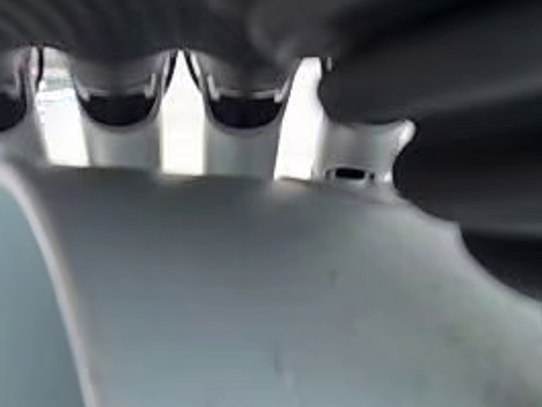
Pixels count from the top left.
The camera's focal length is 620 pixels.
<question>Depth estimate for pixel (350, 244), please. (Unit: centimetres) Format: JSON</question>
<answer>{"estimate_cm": 8.6}</answer>
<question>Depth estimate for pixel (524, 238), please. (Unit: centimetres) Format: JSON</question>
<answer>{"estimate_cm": 6.3}</answer>
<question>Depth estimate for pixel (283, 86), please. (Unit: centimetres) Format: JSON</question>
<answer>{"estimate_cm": 12.6}</answer>
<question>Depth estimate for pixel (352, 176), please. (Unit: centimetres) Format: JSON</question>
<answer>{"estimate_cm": 13.2}</answer>
